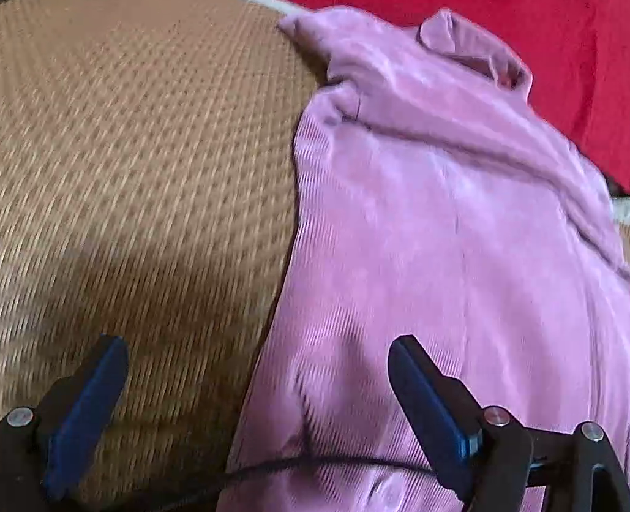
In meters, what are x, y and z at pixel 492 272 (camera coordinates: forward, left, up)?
(0.208, -0.107, -0.011)

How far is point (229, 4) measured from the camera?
1.068ft

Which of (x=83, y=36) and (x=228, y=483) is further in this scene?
(x=83, y=36)

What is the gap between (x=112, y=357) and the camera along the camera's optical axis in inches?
3.64

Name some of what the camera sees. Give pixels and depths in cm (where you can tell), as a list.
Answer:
- pink corduroy jacket [458, 245]: 21.1 cm
- woven straw mat [41, 160]: 15.7 cm
- black cable [231, 479]

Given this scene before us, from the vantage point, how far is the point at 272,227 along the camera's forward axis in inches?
7.63

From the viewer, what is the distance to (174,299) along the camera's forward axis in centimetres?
15.1

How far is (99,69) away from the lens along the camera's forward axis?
20.7cm

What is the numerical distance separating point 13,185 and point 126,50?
149mm

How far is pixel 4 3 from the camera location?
0.706 ft

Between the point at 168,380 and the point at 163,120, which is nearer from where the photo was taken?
the point at 168,380

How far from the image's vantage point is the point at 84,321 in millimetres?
128

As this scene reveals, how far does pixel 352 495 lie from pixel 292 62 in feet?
1.038

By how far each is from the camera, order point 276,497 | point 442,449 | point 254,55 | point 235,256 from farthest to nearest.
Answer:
point 254,55
point 235,256
point 276,497
point 442,449

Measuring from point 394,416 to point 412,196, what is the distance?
13.2cm

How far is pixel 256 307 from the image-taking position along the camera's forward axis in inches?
6.49

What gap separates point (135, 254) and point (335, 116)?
163 millimetres

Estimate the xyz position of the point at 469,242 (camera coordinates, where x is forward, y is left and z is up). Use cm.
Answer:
(21.5, -9.5, 0.7)
